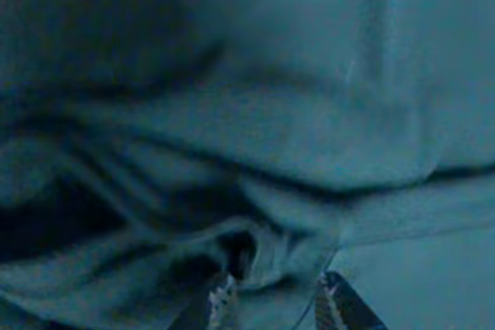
**Question:** Could you tell me how far to the left or right the fabric located at (267, 100) is from the fingers? No need to be exact. Spell it out.
**Answer:** Left by four millimetres

**Question:** What's the along-axis gap between the gripper tips and the fabric located at (267, 100)? No need to be exact. Spell it out.
**Answer:** One hundred thirty-three millimetres

